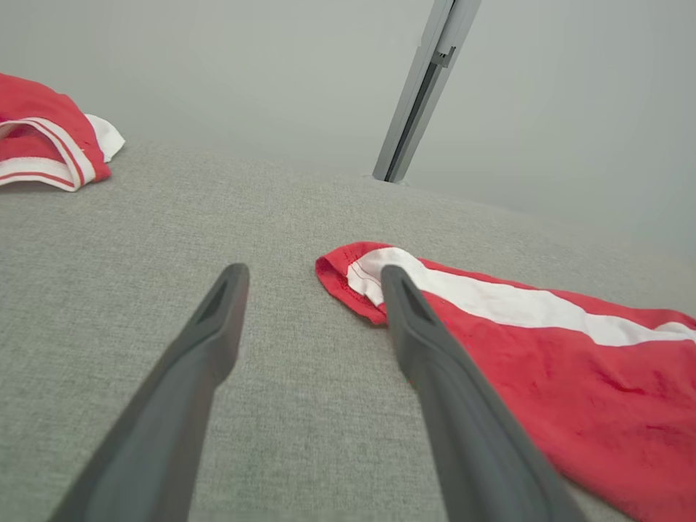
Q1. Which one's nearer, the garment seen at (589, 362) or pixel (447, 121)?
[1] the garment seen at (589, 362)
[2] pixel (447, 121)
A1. 1

